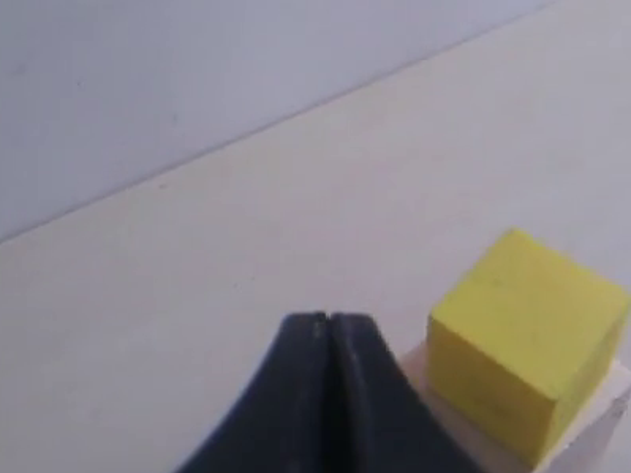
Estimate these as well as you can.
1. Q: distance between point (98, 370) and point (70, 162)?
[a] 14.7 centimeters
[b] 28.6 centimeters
[a] 14.7 centimeters
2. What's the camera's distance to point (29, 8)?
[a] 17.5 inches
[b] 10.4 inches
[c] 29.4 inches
[a] 17.5 inches
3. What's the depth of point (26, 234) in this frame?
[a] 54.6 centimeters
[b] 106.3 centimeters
[a] 54.6 centimeters
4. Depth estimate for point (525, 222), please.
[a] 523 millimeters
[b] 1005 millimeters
[a] 523 millimeters
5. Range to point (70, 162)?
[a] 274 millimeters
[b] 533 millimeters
[b] 533 millimeters
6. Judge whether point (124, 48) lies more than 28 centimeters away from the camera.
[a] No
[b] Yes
[b] Yes
